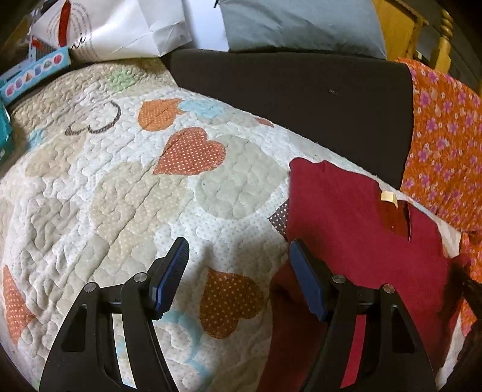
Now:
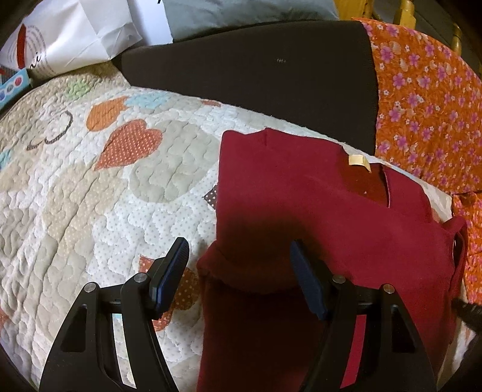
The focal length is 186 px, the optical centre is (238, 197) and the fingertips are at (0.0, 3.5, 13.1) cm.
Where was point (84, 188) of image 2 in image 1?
[142, 191]
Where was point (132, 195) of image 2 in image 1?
[200, 207]
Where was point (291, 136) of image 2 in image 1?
[341, 170]
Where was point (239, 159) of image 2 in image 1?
[306, 189]
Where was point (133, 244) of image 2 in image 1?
[201, 256]
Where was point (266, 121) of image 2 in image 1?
[315, 149]
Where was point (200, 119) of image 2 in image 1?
[259, 138]
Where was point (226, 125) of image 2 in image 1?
[283, 149]
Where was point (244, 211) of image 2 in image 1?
[310, 237]
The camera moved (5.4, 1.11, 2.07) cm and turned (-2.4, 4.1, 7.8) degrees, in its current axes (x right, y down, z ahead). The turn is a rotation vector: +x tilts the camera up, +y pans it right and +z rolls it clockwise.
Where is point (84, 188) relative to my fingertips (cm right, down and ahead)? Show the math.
Same point in image 1: (142, 191)
Lens distortion: too large to triangulate
Depth ≈ 15.1 cm
Right of the camera ≈ -16.9 cm
Down from the camera ≈ -1.0 cm
From the fingertips = (right, down, depth) − fingertips = (-16.9, -1.0, 15.1) − (0.0, 3.5, 13.1) = (-16.9, -4.5, 2.0) cm
Would closing now pinch that exact spot? no
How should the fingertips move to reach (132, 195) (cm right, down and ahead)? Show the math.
Same point in image 1: (200, 207)
Lens distortion: too large to triangulate
Depth ≈ 16.3 cm
Right of the camera ≈ -10.6 cm
Down from the camera ≈ -0.2 cm
From the fingertips = (right, down, depth) − fingertips = (-10.6, -0.2, 16.3) − (0.0, 3.5, 13.1) = (-10.6, -3.7, 3.2) cm
Would closing now pinch that exact spot? no
